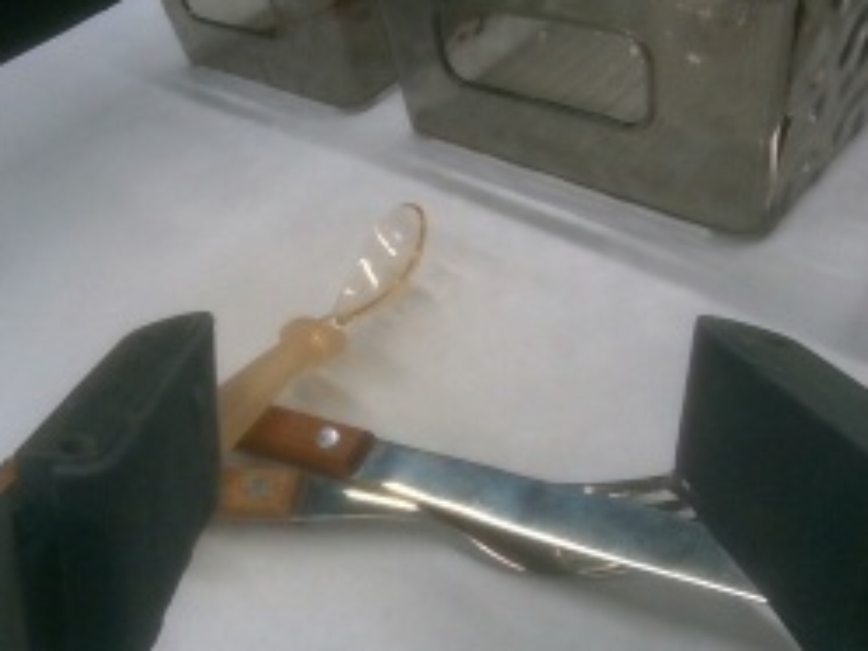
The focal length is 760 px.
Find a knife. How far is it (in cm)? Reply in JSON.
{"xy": [477, 495], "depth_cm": 17.6}
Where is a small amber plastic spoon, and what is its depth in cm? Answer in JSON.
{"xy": [313, 337], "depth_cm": 21.3}
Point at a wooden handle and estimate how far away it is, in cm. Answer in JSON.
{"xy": [292, 439], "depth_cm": 19.9}
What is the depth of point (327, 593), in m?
0.180
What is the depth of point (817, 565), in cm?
7.7
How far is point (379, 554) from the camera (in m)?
0.184
